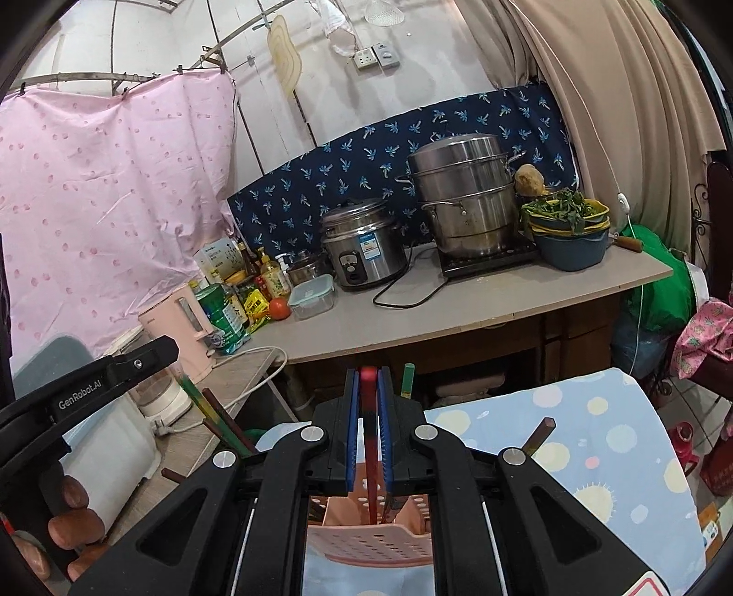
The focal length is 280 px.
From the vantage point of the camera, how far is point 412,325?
0.62 metres

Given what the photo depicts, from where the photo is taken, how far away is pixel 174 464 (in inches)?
14.97

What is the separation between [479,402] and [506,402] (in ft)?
0.14

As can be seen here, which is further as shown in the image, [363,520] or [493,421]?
[493,421]

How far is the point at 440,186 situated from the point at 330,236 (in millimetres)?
376

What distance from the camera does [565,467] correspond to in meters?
0.24

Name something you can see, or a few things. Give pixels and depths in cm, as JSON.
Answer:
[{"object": "red chopstick", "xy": [369, 426], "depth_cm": 11.8}, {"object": "basket", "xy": [367, 546], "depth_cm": 18.9}]

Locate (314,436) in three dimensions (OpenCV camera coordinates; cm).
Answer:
(-1.5, 3.7, 7.5)

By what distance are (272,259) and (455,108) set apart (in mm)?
923

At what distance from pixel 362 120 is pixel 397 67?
0.30 metres

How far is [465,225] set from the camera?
67.9cm

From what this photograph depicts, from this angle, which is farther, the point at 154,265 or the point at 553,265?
the point at 154,265

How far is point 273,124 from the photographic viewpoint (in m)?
1.03

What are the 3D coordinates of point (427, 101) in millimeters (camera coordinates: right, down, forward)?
(240, -838, 909)

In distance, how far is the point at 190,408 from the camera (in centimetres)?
54.1

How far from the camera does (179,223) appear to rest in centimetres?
87.9

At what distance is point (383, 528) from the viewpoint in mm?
160

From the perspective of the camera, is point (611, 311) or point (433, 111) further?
point (433, 111)
